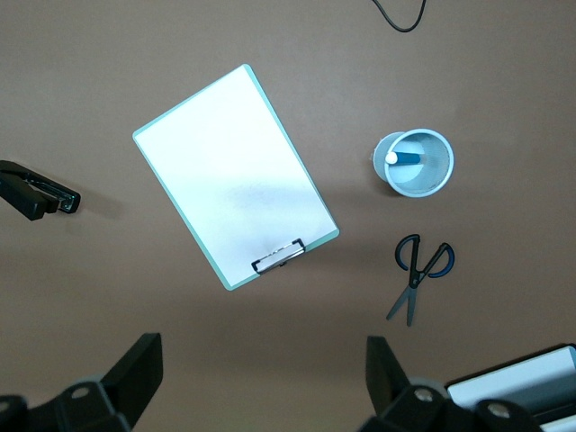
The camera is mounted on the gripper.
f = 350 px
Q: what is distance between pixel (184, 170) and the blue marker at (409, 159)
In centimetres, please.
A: Approx. 35.1 centimetres.
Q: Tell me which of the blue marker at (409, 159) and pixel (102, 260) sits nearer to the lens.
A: The blue marker at (409, 159).
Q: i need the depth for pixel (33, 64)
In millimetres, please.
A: Approx. 551 millimetres.
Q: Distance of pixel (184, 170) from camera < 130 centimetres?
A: Yep.
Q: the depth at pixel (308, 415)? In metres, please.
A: Approx. 0.656 metres.
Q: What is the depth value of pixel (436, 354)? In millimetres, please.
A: Approx. 614 millimetres.
